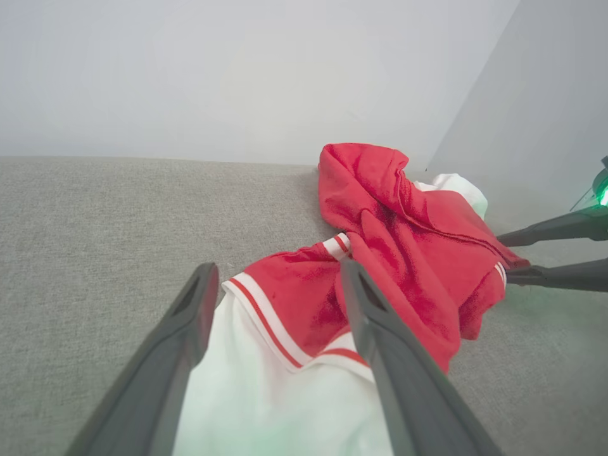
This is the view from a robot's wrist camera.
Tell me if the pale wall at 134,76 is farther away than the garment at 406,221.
yes
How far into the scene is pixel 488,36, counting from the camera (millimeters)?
about 570 mm
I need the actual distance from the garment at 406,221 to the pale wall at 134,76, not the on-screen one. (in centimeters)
about 40.3 cm
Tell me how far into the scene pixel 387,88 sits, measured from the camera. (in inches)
about 22.2 in
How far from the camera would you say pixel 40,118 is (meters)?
about 0.391 m
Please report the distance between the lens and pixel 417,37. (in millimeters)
about 519 mm
